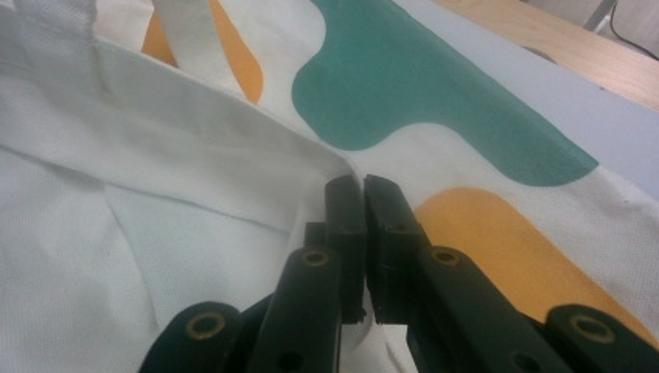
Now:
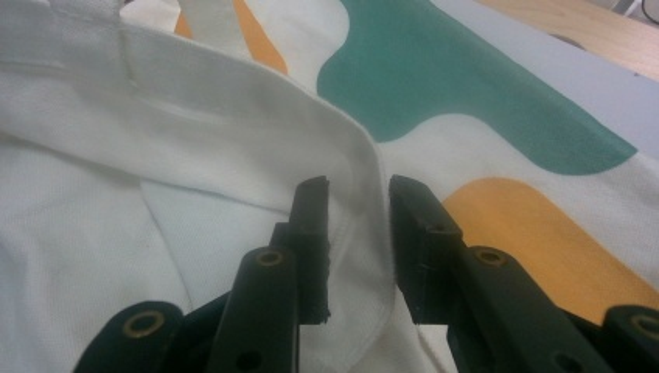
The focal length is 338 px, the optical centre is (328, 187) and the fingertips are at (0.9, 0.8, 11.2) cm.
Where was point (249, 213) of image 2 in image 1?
[221, 222]
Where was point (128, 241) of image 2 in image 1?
[87, 247]
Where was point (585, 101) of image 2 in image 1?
[554, 113]
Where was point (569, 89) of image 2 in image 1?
[540, 101]
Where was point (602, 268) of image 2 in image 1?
[565, 277]
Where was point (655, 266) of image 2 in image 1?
[614, 276]
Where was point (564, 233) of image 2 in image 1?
[532, 243]
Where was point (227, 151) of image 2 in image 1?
[202, 165]
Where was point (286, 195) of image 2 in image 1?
[259, 207]
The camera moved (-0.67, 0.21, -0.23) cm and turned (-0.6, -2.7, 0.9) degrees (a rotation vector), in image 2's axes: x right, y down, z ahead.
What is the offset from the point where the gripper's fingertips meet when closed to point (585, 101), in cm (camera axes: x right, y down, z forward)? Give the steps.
In image 1: (554, 113)
Lens distortion: small
Without the rotation = (554, 113) rotated by (0.6, 2.7, -0.9) degrees = (577, 103)
Shift in x = 577 − 585 = -8 px, too small to triangulate
Depth ≈ 20.8 cm
Right of the camera ≈ 16.0 cm
Down from the camera ≈ -5.3 cm
Offset = (right, down, depth) − fingertips = (16.0, -5.3, 20.8) − (0.9, 0.8, 11.2) = (15.1, -6.1, 9.6) cm
Between the fingers? no
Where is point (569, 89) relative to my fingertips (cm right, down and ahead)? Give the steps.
In image 1: (540, 101)
Lens distortion: small
Without the rotation = (540, 101) rotated by (0.6, 2.7, -0.9) degrees = (562, 91)
Shift in x = 562 − 569 = -7 px, too small to triangulate
Depth ≈ 21.4 cm
Right of the camera ≈ 15.5 cm
Down from the camera ≈ -6.3 cm
Offset = (right, down, depth) − fingertips = (15.5, -6.3, 21.4) − (0.9, 0.8, 11.2) = (14.6, -7.1, 10.2) cm
Between the fingers? no
